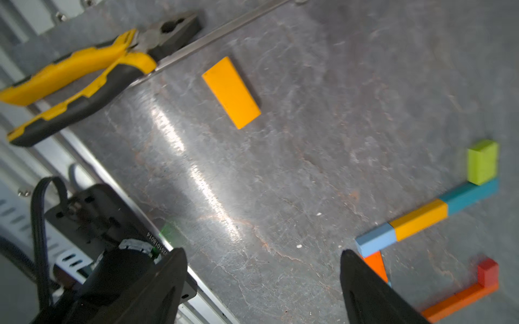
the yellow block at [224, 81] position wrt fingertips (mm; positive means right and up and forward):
[-36, 70, 125]
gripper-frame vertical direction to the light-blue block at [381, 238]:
down
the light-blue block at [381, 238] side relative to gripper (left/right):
right
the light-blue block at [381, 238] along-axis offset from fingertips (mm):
139
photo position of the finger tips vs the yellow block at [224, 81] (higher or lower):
lower
